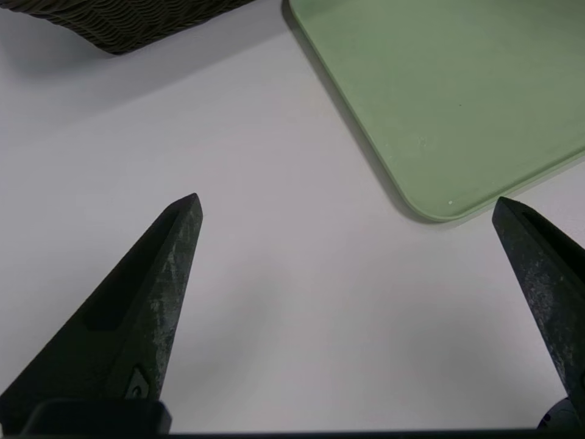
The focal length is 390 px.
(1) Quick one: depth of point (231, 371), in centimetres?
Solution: 28.0 cm
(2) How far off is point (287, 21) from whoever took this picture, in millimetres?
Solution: 366 mm
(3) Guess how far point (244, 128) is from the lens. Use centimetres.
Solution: 33.6 cm
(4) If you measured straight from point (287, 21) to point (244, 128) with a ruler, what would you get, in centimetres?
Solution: 11.7 cm
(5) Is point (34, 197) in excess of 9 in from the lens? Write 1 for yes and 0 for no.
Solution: 1
